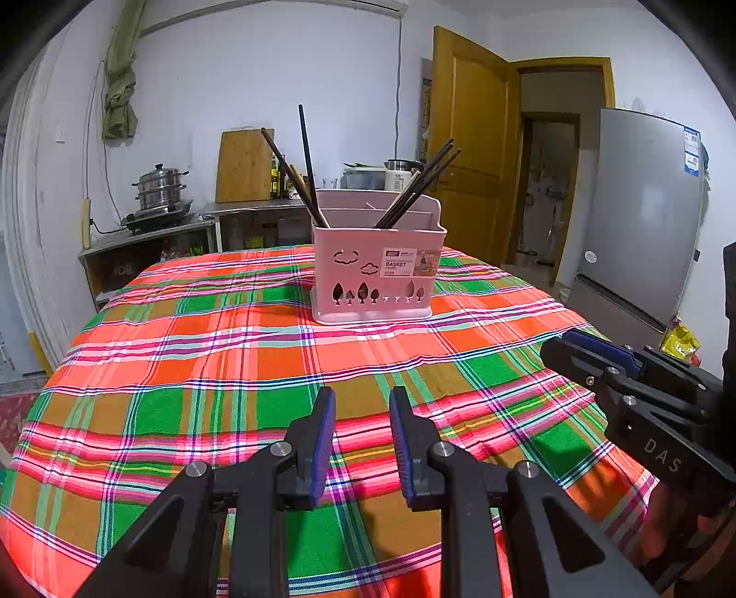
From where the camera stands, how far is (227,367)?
0.767 ft

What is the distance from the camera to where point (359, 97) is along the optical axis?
4.499 feet

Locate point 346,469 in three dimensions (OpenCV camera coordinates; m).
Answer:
(-0.012, 0.094, 0.163)

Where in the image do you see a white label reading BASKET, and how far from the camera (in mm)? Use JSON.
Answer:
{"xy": [399, 263], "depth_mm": 301}

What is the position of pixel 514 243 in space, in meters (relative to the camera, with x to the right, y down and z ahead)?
(1.838, -0.969, 3.043)

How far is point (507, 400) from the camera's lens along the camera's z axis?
0.219m

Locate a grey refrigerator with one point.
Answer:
(644, 215)

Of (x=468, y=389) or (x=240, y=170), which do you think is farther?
(x=240, y=170)

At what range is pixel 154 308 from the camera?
0.312 metres

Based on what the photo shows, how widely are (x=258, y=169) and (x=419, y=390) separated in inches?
62.29

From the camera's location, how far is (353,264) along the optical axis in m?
0.293

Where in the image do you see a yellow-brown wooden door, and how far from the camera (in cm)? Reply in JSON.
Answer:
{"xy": [468, 138], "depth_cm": 141.0}

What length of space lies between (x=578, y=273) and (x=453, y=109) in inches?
46.34

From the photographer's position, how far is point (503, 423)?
197 mm

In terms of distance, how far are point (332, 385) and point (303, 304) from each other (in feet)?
0.484

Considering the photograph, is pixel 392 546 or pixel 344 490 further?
pixel 344 490

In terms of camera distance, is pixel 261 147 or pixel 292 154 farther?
pixel 292 154

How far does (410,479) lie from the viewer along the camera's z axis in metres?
0.068

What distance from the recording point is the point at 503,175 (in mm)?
1649

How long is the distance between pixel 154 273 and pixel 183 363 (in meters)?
0.365
